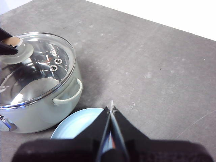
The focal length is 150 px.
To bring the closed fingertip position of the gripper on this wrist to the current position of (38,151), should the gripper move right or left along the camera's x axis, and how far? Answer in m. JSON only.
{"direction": "left", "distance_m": 0.025}

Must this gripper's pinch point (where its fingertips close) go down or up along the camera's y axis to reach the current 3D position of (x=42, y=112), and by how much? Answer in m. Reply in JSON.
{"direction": "down", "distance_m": 0.040}

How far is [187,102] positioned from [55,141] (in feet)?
1.534

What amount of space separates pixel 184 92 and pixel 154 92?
0.093 m

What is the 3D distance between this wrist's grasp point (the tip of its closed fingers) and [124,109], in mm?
308

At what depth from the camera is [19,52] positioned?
1.002 feet

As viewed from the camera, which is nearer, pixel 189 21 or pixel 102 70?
pixel 102 70

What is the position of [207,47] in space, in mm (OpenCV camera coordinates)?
(393, -133, 619)

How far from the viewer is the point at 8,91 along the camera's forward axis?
40.9cm

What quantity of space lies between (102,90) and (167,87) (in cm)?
20.9

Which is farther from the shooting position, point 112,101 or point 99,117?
point 112,101

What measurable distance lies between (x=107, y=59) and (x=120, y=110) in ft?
0.700

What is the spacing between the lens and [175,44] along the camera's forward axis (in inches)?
24.75

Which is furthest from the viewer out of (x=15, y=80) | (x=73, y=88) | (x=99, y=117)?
(x=15, y=80)

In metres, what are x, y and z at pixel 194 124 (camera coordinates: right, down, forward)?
(0.224, 0.118, 0.409)

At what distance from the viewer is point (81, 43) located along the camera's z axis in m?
0.617

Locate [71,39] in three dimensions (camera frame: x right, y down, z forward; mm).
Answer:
(-162, -170, 632)

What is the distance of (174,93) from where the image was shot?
0.472 m

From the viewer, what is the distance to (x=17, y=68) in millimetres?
431

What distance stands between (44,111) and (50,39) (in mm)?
198

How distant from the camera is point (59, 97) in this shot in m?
0.314

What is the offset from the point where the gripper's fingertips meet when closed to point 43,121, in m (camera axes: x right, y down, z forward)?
(-0.148, 0.065, 0.203)

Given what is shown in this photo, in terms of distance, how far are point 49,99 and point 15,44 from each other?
0.413ft

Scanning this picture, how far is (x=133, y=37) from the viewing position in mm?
652

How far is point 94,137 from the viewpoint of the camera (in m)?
0.079

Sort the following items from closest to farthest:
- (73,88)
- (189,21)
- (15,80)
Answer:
(73,88) < (15,80) < (189,21)

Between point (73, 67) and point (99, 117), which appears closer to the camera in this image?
point (99, 117)
